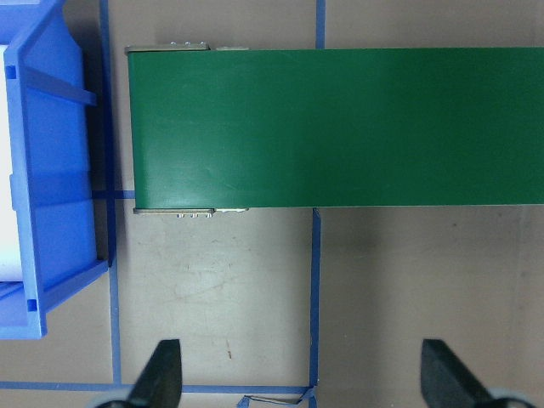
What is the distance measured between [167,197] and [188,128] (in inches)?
2.78

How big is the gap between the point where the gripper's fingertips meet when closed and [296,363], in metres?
0.345

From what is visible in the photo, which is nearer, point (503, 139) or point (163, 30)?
point (503, 139)

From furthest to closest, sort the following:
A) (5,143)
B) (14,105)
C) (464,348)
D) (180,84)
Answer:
(464,348), (5,143), (180,84), (14,105)

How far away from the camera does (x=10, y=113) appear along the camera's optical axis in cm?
31.5

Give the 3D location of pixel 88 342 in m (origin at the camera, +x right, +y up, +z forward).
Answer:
(-0.225, -0.166, 0.478)

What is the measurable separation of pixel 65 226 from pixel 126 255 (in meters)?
0.089

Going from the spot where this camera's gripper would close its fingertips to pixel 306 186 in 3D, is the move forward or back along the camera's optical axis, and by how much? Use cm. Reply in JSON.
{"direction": "forward", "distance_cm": 22.6}

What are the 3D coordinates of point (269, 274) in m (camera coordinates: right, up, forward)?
(-0.005, -0.081, 0.467)

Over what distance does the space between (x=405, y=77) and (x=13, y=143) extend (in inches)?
13.73

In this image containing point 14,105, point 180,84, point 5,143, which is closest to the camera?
point 14,105

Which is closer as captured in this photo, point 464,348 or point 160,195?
point 160,195

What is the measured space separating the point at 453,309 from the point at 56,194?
453mm

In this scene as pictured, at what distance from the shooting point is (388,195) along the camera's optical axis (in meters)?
0.387

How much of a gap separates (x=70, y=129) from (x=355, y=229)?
327mm

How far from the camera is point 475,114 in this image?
0.379m

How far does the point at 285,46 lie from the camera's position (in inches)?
17.27

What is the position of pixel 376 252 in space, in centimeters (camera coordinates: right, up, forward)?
(12.0, -5.5, 46.3)

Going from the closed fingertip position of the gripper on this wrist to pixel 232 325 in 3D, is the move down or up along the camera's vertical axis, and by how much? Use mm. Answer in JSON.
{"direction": "down", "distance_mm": 87}

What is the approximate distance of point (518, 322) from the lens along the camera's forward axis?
47.1cm

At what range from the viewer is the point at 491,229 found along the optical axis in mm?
458

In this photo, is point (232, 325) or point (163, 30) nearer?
point (163, 30)

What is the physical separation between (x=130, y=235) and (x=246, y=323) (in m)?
0.172

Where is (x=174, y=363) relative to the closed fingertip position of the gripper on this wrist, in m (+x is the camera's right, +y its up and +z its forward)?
(-0.047, 0.003, -0.024)

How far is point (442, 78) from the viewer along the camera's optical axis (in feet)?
1.233

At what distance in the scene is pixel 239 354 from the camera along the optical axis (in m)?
0.478

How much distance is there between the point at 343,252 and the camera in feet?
1.519
